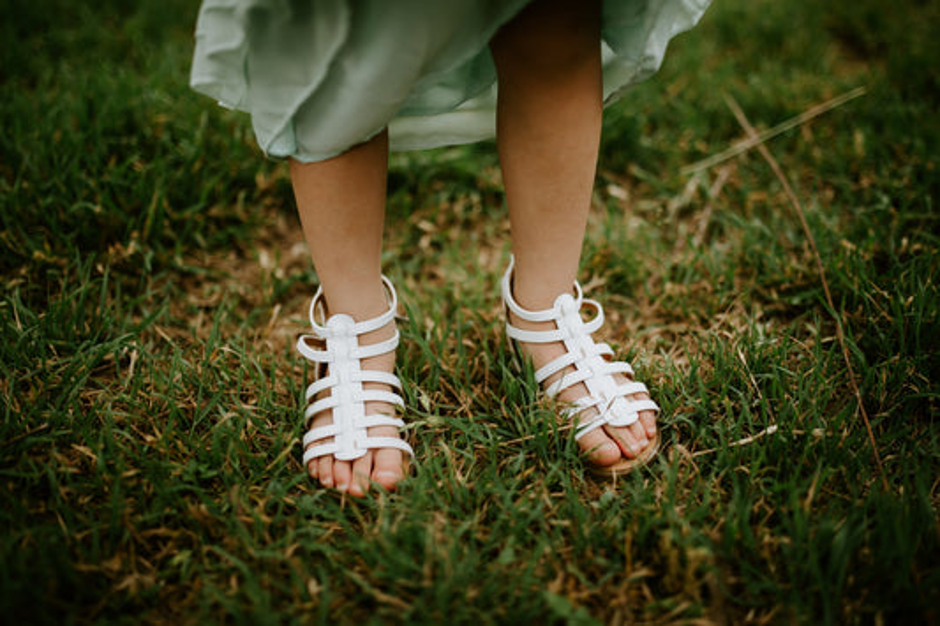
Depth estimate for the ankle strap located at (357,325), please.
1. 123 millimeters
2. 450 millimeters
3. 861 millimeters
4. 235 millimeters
2
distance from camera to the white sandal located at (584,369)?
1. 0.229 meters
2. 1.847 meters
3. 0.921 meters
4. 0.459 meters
4
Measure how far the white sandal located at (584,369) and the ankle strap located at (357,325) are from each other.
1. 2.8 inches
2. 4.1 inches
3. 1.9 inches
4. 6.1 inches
4
